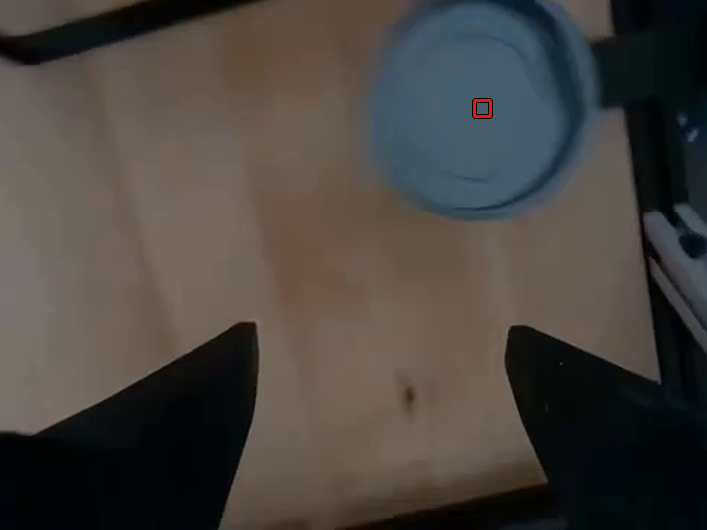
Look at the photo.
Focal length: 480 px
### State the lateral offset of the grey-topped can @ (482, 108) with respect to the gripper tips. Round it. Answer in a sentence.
The TCP must translate sideways to align with the grey-topped can @ (482, 108), by 3 cm to the right.

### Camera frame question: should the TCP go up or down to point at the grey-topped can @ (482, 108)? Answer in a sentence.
Pointing the TCP at the grey-topped can @ (482, 108) means moving it in the image up.

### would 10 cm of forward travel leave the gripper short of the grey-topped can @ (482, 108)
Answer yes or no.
no

